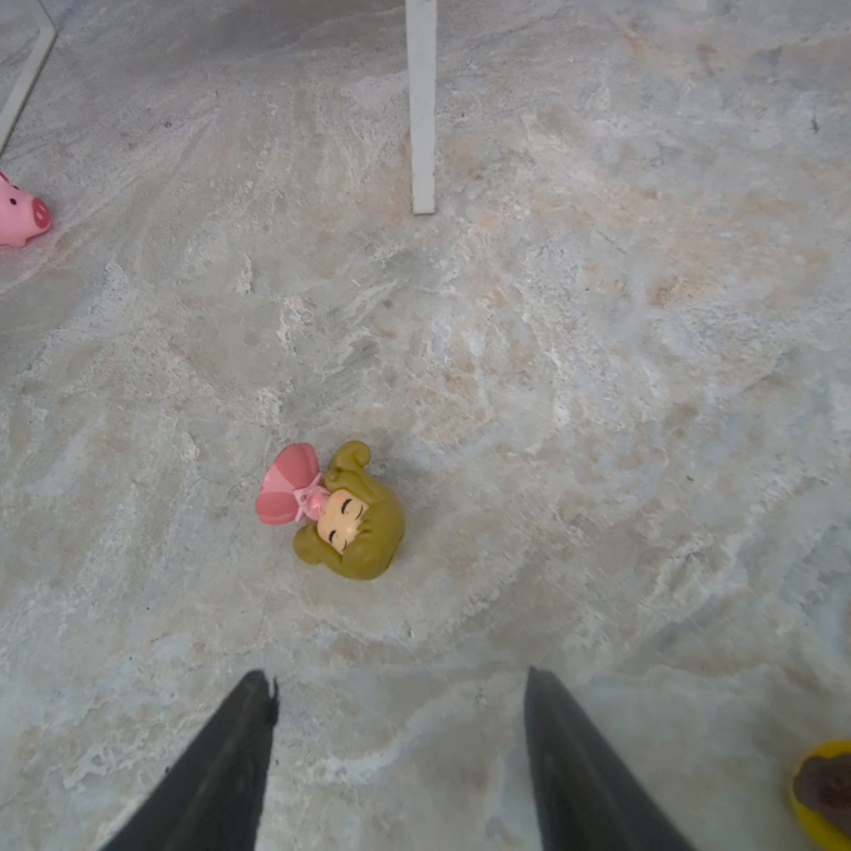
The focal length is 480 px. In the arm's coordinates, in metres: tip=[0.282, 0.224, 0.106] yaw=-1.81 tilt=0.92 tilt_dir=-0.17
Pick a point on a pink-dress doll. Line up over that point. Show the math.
Pink-dress doll: pixel (335, 513)
Where the gripper would land: (415, 684)
Error right in the picture ~ -0.026 m
Error up in the picture ~ 0.053 m
Picture right, in the arm's axes = (cos(yaw), sin(yaw)) = (cos(-1.81), sin(-1.81)) = (-0.237, -0.972)
Picture up, in the arm's axes = (-sin(yaw), cos(yaw)) = (0.972, -0.237)
Move = error right * picture right + error up * picture up = -0.026 * (-0.237, -0.972) + 0.053 * (0.972, -0.237) = (0.058, 0.013) m
Target = tip + move = (0.282, 0.224) + (0.058, 0.013) = (0.340, 0.237) m
Distance to move = sqrt(0.058**2 + 0.013**2) = 0.059 m
Lined up already (within 0.02 m)? 0.059 >= 0.02, so no
